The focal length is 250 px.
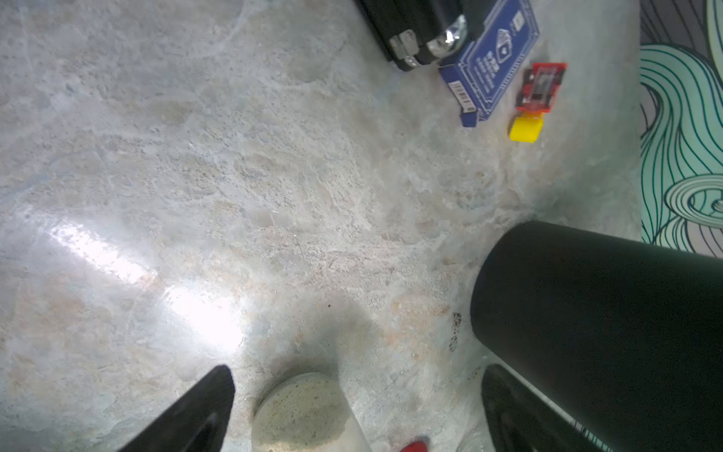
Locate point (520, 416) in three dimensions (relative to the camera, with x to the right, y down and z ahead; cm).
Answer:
(4.8, 5.1, 7.4)

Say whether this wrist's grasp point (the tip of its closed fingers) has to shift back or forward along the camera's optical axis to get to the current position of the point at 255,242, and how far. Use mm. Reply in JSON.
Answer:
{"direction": "forward", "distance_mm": 91}

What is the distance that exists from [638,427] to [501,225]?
188 mm

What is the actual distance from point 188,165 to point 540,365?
344mm

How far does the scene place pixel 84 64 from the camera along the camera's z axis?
0.422 feet

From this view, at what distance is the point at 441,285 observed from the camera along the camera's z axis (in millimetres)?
286

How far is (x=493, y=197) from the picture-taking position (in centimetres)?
28.6

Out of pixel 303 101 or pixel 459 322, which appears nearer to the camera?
pixel 303 101

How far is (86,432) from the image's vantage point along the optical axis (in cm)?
17.2

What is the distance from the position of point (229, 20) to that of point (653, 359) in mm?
354

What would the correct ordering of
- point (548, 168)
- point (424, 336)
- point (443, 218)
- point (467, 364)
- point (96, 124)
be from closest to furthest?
point (96, 124)
point (443, 218)
point (424, 336)
point (548, 168)
point (467, 364)

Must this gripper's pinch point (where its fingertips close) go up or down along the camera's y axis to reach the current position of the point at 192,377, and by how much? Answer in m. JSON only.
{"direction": "down", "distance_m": 0.055}

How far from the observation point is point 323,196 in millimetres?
199

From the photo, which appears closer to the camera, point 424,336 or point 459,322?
point 424,336

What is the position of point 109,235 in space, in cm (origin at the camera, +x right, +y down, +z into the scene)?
(-14.8, 0.3, 15.1)

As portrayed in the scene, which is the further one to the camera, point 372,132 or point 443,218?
point 443,218

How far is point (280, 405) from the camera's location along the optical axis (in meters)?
0.200

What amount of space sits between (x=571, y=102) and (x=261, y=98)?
14.01 inches

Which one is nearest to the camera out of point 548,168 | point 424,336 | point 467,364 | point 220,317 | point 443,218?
point 220,317

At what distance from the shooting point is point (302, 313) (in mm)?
219

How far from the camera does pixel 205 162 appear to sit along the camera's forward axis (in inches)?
6.34

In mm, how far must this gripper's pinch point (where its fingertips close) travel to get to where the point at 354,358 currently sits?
176

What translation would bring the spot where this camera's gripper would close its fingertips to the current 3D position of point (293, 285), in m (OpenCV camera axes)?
(-0.052, -0.008, 0.113)

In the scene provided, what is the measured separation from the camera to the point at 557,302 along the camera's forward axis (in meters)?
0.241

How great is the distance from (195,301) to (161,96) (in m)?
0.124

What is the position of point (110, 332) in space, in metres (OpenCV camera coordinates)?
(-0.160, 0.061, 0.164)

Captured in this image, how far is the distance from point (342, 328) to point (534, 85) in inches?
11.49
